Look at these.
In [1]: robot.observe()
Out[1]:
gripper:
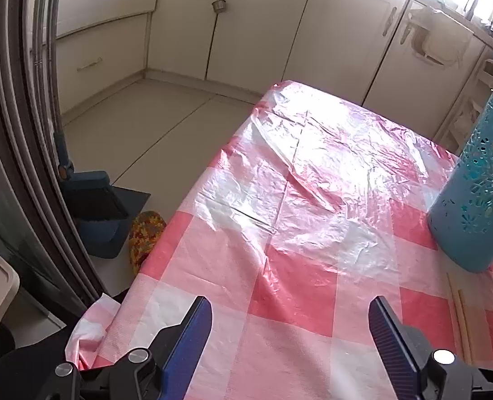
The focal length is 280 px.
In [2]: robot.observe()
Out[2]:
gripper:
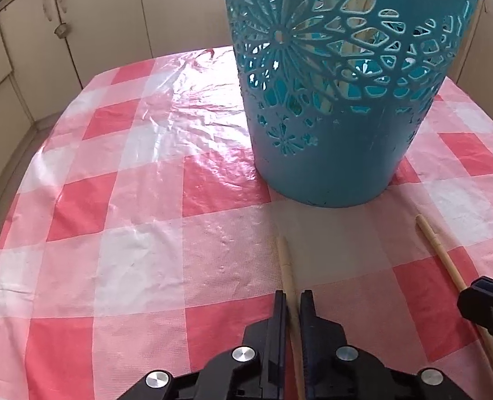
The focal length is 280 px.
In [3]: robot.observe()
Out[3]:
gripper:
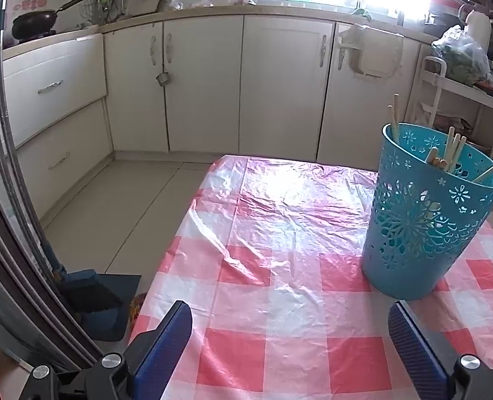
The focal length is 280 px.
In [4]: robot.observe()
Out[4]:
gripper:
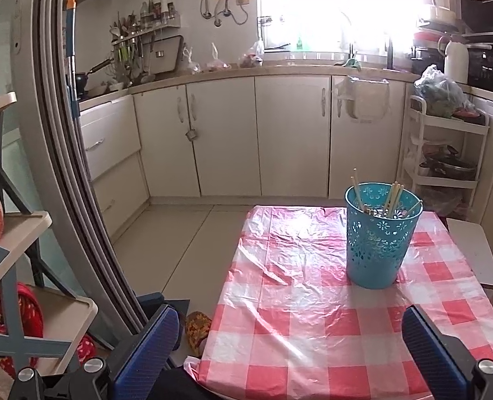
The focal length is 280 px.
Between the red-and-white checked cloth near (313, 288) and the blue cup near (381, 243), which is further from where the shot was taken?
The red-and-white checked cloth
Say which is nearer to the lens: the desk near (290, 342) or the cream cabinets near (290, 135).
The desk
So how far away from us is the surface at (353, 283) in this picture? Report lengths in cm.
46.5 centimeters
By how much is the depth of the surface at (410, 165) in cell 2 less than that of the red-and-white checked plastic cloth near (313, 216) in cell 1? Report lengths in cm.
4.4 centimeters
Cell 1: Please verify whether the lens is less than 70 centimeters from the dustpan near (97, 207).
Yes
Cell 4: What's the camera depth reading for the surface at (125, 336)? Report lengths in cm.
52.5 centimeters
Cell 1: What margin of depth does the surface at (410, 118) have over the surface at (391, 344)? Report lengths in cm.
95.8 centimeters
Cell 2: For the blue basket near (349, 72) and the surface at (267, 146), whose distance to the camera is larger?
The surface at (267, 146)
